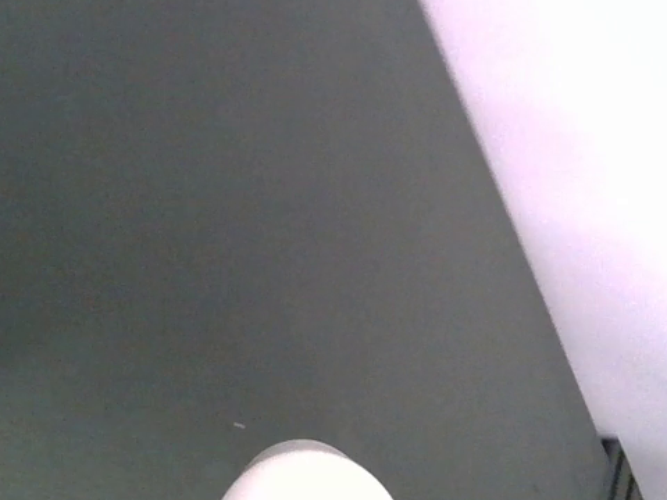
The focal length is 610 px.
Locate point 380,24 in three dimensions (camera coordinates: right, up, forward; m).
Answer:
(0.037, 0.184, 0.502)

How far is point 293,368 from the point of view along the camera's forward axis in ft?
0.911

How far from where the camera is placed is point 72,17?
237 millimetres

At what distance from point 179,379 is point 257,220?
0.096 metres

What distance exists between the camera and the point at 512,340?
0.510m

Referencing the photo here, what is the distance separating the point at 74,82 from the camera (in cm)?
22.7

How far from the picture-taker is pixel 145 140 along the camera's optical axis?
24.9 cm

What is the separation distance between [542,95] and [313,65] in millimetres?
302

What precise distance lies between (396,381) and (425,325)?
61 mm

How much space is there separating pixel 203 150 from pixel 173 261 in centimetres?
6.2

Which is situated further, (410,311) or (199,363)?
(410,311)

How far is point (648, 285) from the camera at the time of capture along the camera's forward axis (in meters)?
0.593

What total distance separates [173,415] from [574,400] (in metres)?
0.481

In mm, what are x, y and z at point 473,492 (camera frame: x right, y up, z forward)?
(86, -150, 376)

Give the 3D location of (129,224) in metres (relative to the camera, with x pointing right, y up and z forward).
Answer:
(-0.078, 0.010, 0.227)

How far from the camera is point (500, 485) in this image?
1.341 feet

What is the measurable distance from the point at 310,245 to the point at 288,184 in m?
0.035

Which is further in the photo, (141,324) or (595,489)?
(595,489)

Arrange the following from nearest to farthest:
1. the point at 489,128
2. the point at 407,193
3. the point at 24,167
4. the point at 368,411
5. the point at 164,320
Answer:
the point at 24,167, the point at 164,320, the point at 368,411, the point at 407,193, the point at 489,128

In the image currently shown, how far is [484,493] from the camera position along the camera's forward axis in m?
0.387

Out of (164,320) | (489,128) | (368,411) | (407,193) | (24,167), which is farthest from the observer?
(489,128)

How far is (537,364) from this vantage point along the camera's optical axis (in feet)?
1.773

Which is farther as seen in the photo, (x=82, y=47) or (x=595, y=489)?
(x=595, y=489)
